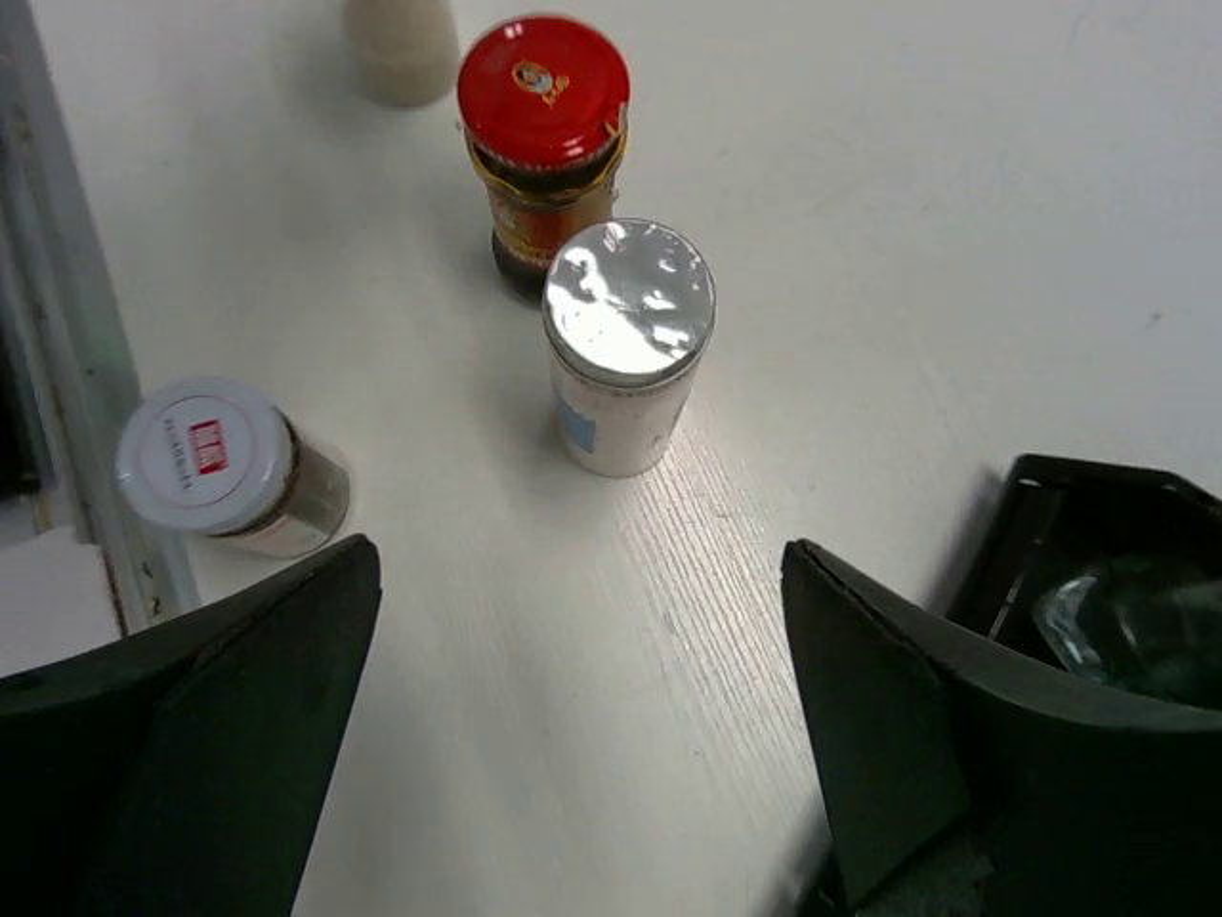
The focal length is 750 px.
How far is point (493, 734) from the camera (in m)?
0.356
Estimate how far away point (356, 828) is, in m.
0.344
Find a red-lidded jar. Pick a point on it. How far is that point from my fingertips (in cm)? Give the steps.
Where the fingertips would meet: pixel (579, 553), depth ≈ 14.9 cm
Red-lidded jar: pixel (545, 77), depth ≈ 28.3 cm
Ahead = object depth - fingertip depth = 28.3 - 14.9 = 13.4 cm
Right of the fingertips ≈ -1.9 cm
Down from the fingertips ≈ -16.6 cm
Straight-line distance = √(ahead² + right² + down²) = √(13.4² + (-1.9)² + (-16.6)²) = 21.4 cm
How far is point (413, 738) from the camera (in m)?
0.354
